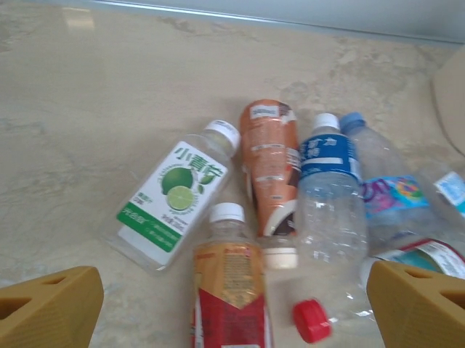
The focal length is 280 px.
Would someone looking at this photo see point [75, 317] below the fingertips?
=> yes
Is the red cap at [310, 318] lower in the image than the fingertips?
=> yes
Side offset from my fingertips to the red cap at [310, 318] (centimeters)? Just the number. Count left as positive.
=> -6.4
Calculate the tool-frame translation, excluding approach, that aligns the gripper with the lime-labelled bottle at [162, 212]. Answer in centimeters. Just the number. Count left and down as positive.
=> +5.7, +5.9
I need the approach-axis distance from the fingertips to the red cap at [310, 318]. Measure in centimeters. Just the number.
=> 8.2
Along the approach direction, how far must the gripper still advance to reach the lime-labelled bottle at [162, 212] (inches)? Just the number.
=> 4.9
